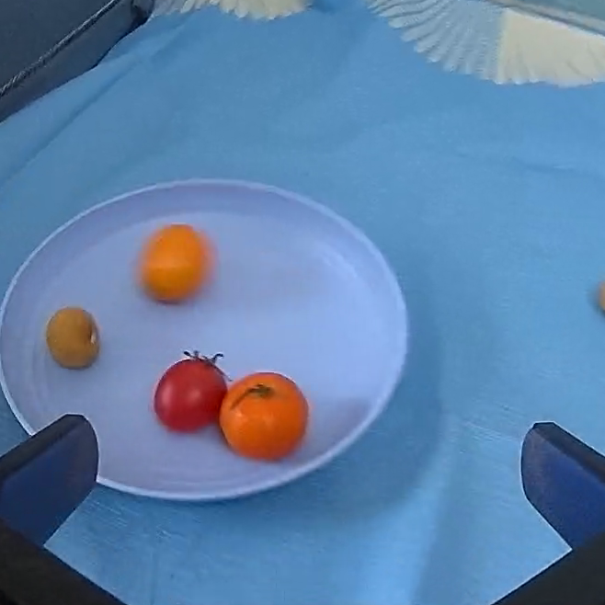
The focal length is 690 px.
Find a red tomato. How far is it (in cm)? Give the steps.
Position in the image: (192, 388)
Edge pixels: (187, 432), (192, 353)
Apparent size = √((192 − 187)² + (432 − 353)²) = 79 px
Physical size ≈ 3.4 cm
Distance = focal length × physical size / apparent size = 690 × 3.4 / 79 = 29.7 cm
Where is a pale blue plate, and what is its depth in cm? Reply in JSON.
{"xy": [300, 297], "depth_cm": 35.0}
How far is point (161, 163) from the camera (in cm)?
43.4
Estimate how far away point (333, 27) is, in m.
0.568
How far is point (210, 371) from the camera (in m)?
0.293
